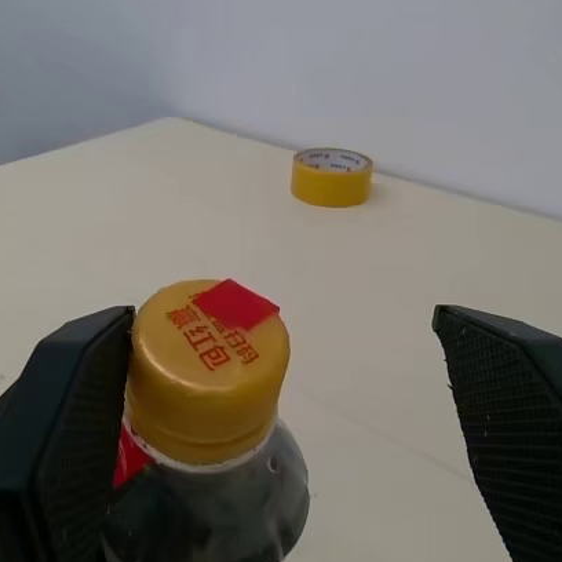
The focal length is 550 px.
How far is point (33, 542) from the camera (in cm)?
6.1
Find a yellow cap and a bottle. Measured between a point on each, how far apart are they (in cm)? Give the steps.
Yellow cap: at (204, 382), depth ≈ 8.8 cm
Bottle: at (199, 529), depth ≈ 10.5 cm
Gap across the image ≈ 3.2 cm
Depth gap = 10.5 − 8.8 = 1.7 cm
Straight-line distance = √(gap across the image² + depth gap²) = √(3.2² + 1.7²) = 3.6 cm
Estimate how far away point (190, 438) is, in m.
0.093
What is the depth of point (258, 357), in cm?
9.4
